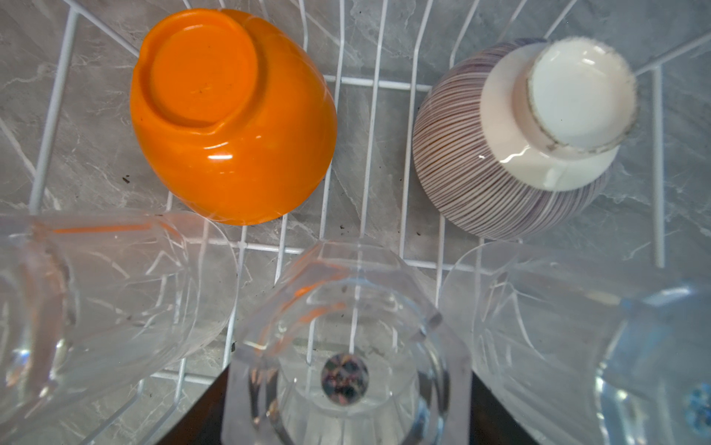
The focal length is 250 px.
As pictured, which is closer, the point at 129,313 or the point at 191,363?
the point at 129,313

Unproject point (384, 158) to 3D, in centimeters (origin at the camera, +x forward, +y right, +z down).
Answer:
(18.8, 2.8, -4.0)

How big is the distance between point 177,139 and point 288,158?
0.160 feet

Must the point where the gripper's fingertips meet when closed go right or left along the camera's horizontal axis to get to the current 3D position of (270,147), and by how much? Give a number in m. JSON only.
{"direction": "left", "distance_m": 0.036}

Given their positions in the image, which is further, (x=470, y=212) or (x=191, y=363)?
(x=191, y=363)

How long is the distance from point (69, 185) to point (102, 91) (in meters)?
0.073

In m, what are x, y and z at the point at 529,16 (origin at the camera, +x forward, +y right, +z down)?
(0.198, 0.145, -0.148)

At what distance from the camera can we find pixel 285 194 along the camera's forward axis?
14.4 cm

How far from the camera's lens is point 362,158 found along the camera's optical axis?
18.8 cm

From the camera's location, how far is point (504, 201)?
125mm

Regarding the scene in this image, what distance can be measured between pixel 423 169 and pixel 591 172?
77mm

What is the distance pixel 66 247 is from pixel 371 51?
0.205 metres

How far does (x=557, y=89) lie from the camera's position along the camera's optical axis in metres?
0.106

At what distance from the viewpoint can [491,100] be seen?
4.61 inches

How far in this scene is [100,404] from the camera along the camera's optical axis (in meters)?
0.175

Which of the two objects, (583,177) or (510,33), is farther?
(510,33)

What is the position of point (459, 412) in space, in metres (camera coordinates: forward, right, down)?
(0.065, 0.029, 0.048)

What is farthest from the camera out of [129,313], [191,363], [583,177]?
[191,363]

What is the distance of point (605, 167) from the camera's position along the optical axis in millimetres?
118

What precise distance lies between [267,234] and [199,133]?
0.291 feet

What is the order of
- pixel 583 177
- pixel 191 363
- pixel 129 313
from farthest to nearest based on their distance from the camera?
1. pixel 191 363
2. pixel 583 177
3. pixel 129 313

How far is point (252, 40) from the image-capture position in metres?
0.112

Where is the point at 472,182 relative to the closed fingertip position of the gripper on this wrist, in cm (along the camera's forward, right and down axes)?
(3.4, 6.6, -6.6)

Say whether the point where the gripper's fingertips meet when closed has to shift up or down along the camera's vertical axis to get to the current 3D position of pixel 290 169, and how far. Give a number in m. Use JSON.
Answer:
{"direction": "up", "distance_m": 0.074}

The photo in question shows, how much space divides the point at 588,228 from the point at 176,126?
26.7 centimetres

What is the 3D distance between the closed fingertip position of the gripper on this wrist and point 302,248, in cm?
9.7

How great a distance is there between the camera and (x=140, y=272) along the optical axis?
0.321ft
